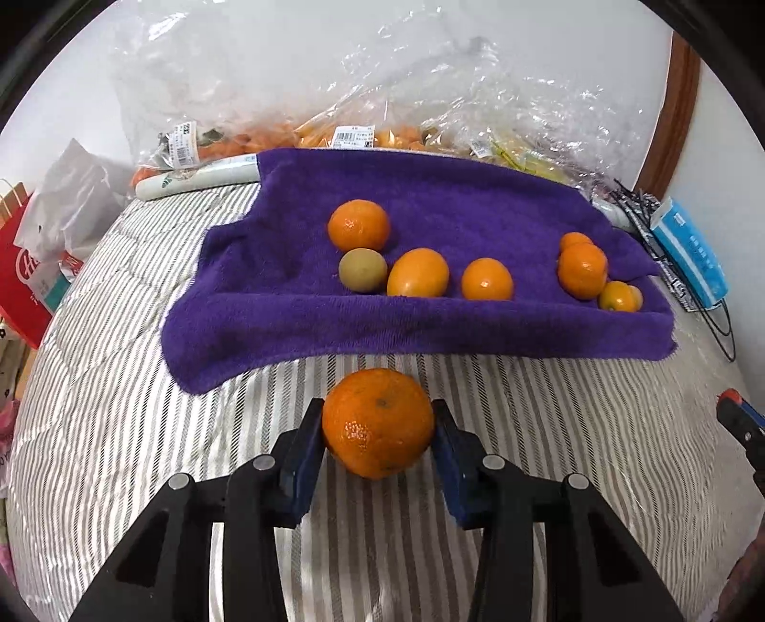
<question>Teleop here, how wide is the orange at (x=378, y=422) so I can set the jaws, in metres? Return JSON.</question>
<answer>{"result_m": 0.04}</answer>
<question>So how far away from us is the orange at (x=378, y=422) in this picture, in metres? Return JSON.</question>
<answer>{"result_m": 0.09}</answer>
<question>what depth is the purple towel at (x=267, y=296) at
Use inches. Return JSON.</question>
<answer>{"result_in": 5}</answer>
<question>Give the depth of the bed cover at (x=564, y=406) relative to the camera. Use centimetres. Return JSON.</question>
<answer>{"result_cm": 14}</answer>
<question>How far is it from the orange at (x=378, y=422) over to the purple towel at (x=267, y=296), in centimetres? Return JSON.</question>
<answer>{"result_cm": 8}</answer>
